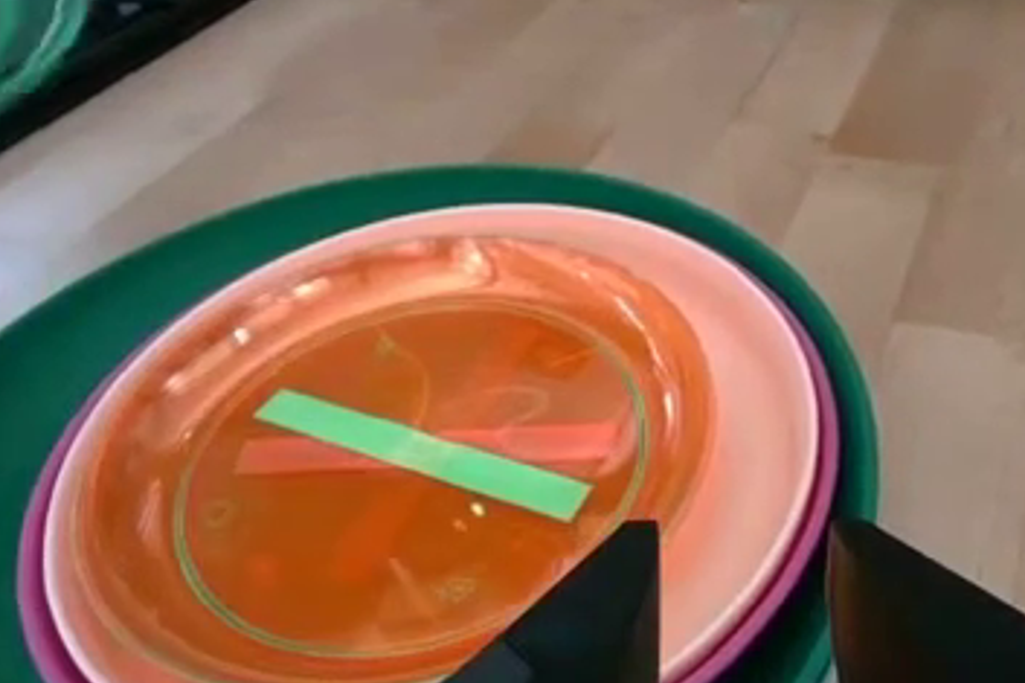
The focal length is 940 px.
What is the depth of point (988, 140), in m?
0.385
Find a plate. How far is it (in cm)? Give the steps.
Location: (286, 574)
Edges: (74, 655), (639, 283)
Size in the image = √((639 - 74)² + (655 - 283)²) = 676 px
True size ≈ 16.4 cm
Depth = focal length × true size / size in the image = 940 × 16.4 / 676 = 22.8 cm
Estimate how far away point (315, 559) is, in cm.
22.1
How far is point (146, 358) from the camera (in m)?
0.257
